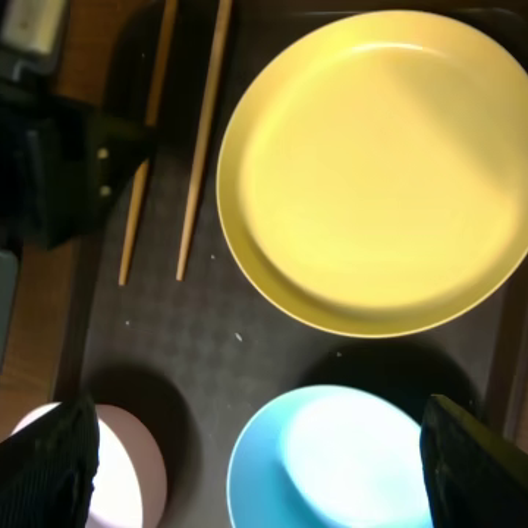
Is the claw right of the light blue bowl at pixel 324,464?
=> Nope
Quick one: in the image, is the yellow plate at pixel 386,156 down or up from the light blue bowl at pixel 324,464?
=> up
As seen in the picture, which way should the gripper move horizontally to close the gap between itself and the yellow plate at pixel 386,156?
=> right
